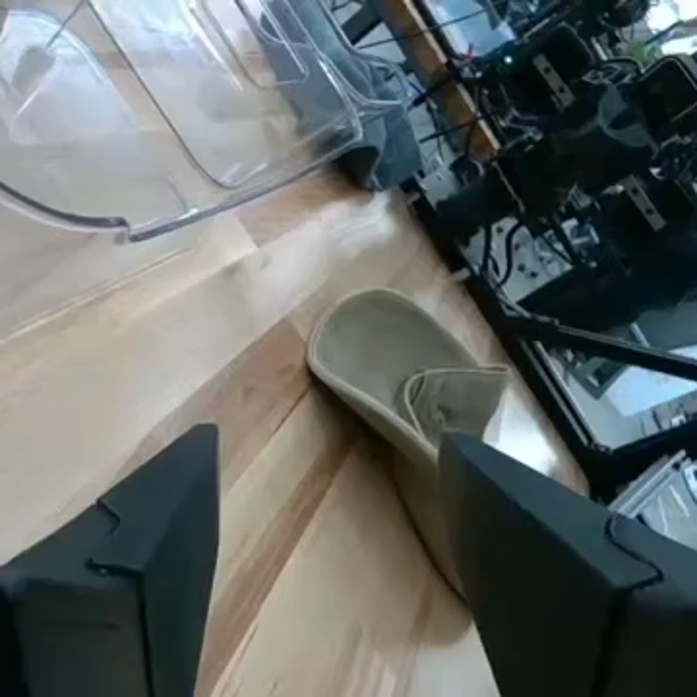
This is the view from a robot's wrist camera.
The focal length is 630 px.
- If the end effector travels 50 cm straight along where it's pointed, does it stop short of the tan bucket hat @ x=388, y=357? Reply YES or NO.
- NO
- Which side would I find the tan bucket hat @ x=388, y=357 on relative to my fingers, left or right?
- right
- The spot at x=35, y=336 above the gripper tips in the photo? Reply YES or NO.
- YES
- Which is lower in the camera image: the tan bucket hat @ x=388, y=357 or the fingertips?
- the fingertips
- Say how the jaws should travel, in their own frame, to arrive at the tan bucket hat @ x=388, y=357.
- right: 5.5 cm, down: 9.9 cm and forward: 32.3 cm
